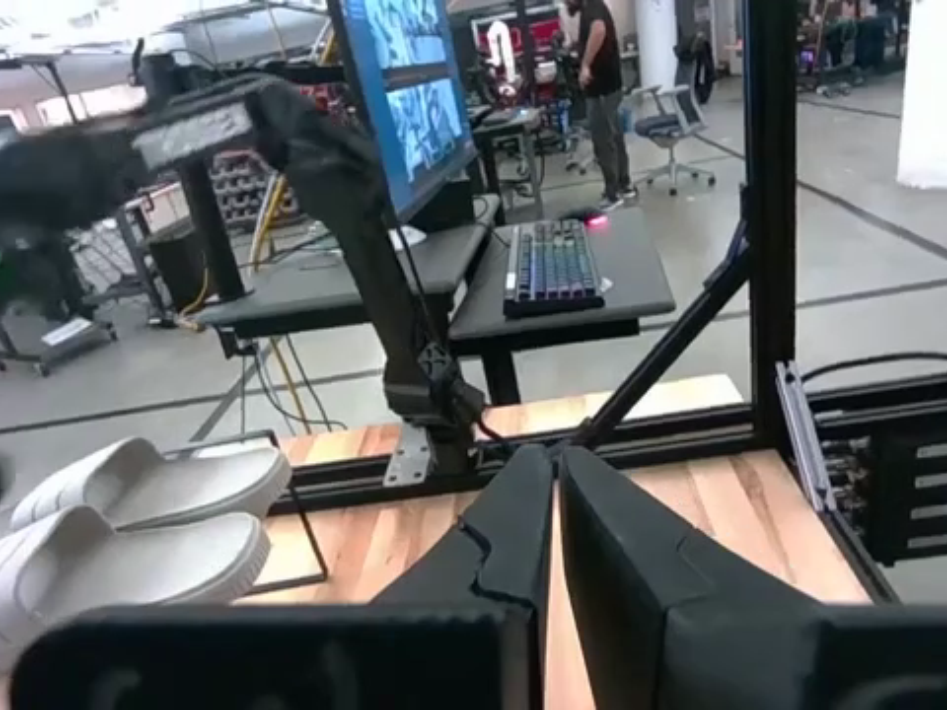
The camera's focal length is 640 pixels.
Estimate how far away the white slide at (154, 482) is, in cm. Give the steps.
True size ≈ 21.3 cm
Endpoints: (22, 499), (288, 465)
Size in pixels = √((288 − 22)² + (499 − 465)²) = 268 px
Depth = focal length × true size ÷ size in pixels = 640 × 21.3 ÷ 268 = 50.9 cm
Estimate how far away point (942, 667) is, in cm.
3.5
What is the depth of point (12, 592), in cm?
42.4
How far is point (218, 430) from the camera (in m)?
2.823
